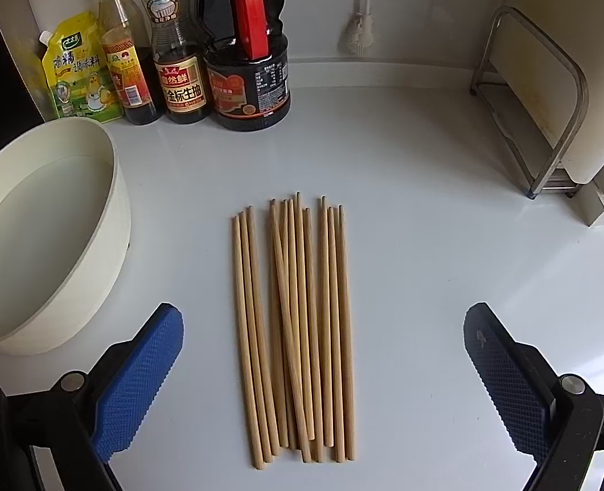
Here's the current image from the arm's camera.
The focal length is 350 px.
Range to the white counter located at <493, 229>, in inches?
About 13.3 in
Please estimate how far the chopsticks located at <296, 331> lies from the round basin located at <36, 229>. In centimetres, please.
About 32.4 cm
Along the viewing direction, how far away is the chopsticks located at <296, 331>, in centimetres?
About 28.9 cm
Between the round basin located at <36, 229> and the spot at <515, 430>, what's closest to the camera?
The spot at <515, 430>
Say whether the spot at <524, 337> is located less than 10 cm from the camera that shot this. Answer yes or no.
No
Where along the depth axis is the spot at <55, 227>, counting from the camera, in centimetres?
About 32.8 cm
